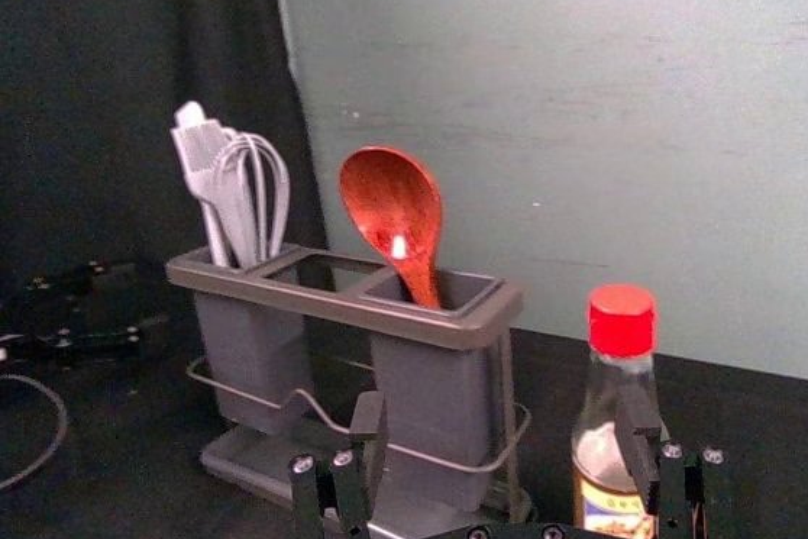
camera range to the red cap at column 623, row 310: 25 cm
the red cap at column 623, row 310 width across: 3 cm
